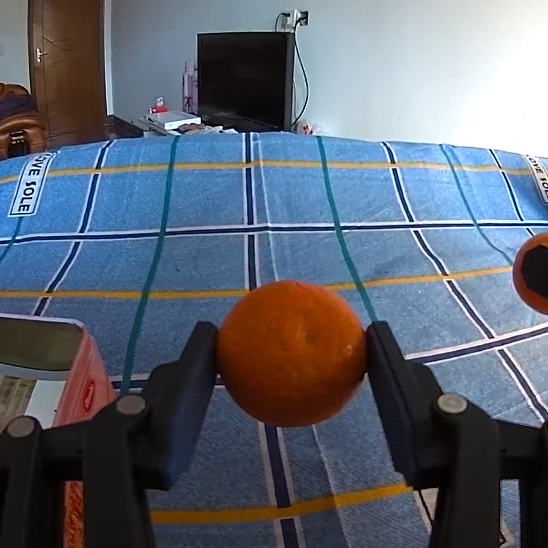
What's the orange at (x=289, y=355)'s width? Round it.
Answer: 0.04 m wide.
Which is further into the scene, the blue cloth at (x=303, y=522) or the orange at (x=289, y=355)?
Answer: The blue cloth is further.
